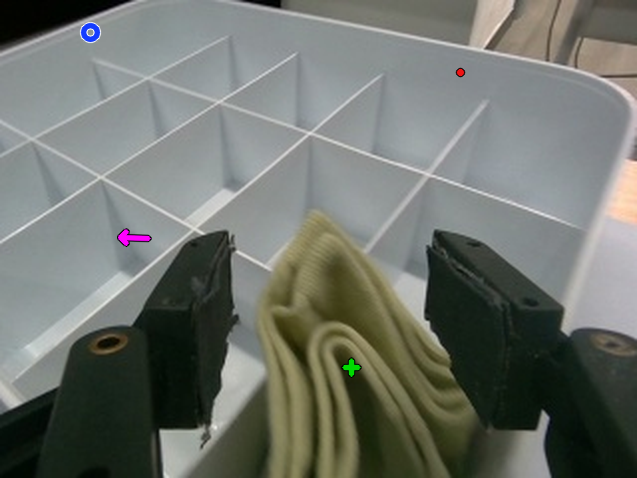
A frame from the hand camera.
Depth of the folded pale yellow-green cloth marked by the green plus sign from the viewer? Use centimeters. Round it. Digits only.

10

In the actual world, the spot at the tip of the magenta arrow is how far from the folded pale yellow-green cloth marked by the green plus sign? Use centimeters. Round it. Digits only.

16

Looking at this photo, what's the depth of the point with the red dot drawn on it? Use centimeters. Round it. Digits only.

23

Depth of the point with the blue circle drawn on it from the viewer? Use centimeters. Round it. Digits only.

28

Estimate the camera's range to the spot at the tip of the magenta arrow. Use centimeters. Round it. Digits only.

21

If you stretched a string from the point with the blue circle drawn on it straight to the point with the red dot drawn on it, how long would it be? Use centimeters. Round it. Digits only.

24

